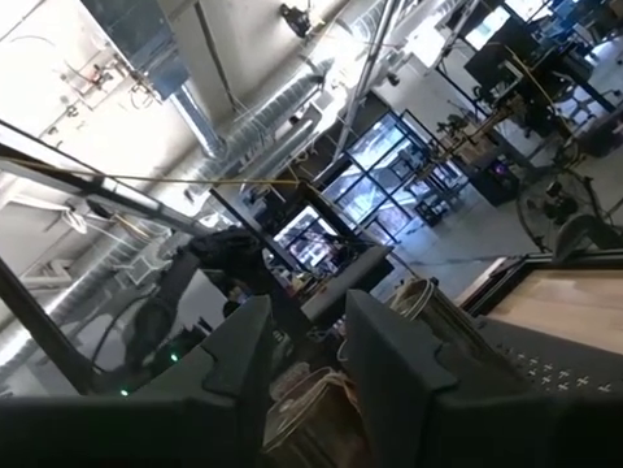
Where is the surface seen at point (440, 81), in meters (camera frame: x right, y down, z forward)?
(1.481, -1.769, 5.023)

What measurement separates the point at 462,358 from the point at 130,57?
287.1 centimetres

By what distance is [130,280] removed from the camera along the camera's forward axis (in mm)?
4430

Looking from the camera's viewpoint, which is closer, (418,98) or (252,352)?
(252,352)

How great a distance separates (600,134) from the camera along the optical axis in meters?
3.66

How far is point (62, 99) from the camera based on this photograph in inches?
105.23

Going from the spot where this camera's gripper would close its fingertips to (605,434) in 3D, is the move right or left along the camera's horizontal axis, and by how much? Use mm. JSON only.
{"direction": "right", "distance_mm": 25}

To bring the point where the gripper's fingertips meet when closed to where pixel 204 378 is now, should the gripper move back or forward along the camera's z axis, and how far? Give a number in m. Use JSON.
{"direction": "back", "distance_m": 0.050}

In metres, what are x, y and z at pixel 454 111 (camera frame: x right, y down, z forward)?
(1.613, -1.395, 4.939)

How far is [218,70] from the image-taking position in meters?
3.77

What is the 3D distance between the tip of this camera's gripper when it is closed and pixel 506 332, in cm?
29.6

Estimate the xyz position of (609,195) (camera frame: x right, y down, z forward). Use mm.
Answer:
(1940, -251, 2928)

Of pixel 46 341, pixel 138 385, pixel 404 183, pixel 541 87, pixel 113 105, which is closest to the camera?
pixel 138 385

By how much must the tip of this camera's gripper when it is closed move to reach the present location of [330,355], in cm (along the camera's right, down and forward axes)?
(3.1, 19.5, 63.5)

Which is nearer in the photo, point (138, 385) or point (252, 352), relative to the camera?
point (252, 352)

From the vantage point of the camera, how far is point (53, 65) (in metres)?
2.45

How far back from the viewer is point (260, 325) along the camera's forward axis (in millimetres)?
80

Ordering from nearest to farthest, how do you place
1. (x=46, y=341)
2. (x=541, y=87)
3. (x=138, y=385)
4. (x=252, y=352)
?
(x=252, y=352)
(x=138, y=385)
(x=46, y=341)
(x=541, y=87)

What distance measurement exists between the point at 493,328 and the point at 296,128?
15.998ft

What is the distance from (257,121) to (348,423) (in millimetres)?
4455

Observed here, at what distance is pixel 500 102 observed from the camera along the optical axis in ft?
13.72

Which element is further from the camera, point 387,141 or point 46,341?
point 387,141

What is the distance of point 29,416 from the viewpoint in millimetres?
32

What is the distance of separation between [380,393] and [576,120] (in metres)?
4.62

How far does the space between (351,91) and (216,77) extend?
1.88m

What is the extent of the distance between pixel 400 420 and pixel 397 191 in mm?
5010

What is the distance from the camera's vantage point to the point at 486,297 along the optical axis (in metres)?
0.79
